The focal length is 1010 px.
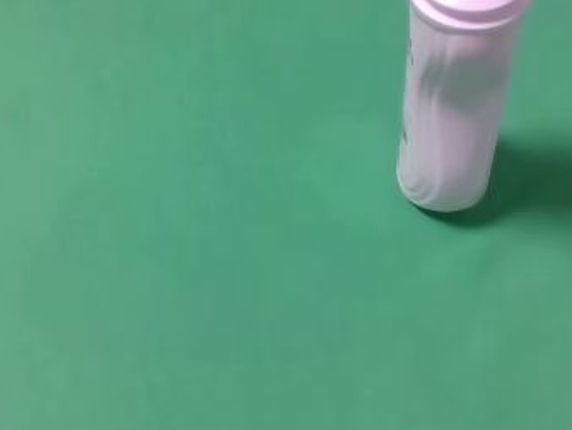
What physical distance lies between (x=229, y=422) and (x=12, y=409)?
0.256 ft

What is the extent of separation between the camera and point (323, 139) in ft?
1.404

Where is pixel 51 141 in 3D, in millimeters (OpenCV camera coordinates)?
(-99, -31, 432)

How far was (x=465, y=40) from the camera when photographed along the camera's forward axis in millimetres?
315

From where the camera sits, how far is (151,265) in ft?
1.310

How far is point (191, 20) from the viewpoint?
0.460m

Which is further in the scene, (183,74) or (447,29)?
(183,74)

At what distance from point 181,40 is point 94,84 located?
0.044 m

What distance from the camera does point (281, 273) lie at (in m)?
0.395

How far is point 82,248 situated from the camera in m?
0.405

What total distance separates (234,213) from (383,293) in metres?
0.069

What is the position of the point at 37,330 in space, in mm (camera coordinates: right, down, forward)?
(-93, 43, 386)

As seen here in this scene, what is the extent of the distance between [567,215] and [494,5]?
0.129 metres

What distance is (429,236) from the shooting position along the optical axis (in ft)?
1.320

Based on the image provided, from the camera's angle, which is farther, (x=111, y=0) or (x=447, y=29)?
(x=111, y=0)

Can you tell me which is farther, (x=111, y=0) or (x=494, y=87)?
(x=111, y=0)

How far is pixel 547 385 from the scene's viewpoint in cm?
36.5

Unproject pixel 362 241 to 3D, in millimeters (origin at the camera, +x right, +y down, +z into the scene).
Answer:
(30, 11, 402)

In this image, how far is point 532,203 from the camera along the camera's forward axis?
40.9 centimetres

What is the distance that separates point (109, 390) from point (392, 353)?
103mm

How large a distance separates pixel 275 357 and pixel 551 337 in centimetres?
10.2
